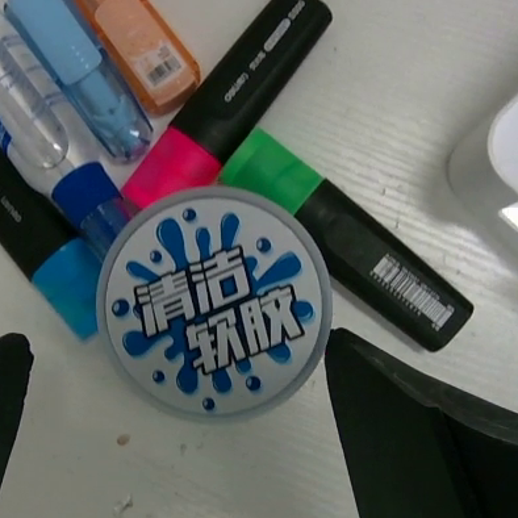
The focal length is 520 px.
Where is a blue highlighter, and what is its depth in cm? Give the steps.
Position in the image: (41, 11)
Edge pixels: (58, 85), (106, 53)
Size in the image = sqrt((106 - 58)^2 + (85 - 53)^2) = 58 px
True size: about 2.3 cm
Depth = focal length * true size / size in the image = 520 * 2.3 / 58 = 20.6 cm
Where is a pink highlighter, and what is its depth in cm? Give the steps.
Position in the image: (220, 116)
Edge pixels: (203, 84), (256, 123)
Size in the image = sqrt((256 - 203)^2 + (123 - 84)^2) = 66 px
True size: about 2.5 cm
Depth = focal length * true size / size in the image = 520 * 2.5 / 66 = 19.7 cm
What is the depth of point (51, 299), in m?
0.203
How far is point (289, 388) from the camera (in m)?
0.137
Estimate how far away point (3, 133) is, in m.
0.193
